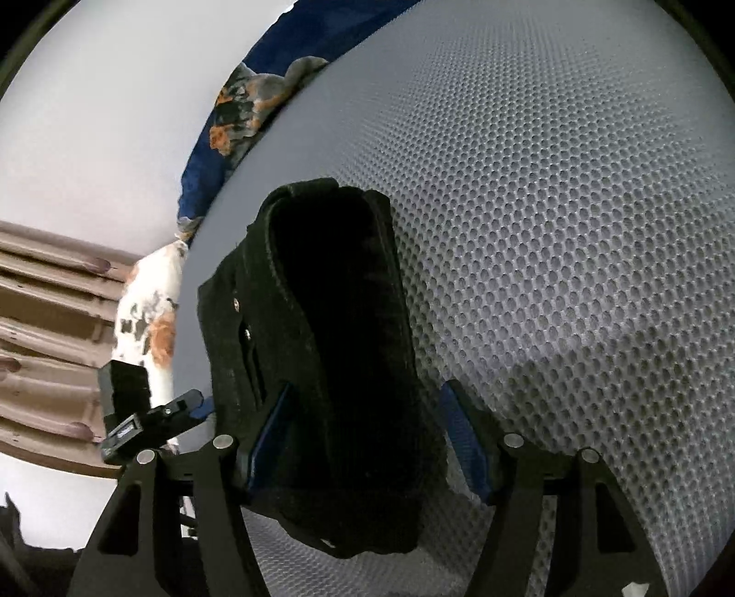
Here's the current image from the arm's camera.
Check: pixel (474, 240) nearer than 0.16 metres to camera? Yes.
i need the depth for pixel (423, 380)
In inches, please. Somewhere near 5.0 inches.
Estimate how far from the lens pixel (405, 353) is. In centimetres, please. Close to 12.6 centimetres.
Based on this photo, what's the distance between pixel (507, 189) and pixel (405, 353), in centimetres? That's roughly 9.0 centimetres.
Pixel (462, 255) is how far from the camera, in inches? The camera is 4.8 inches from pixel (462, 255).
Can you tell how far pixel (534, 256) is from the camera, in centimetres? About 9.9 centimetres.
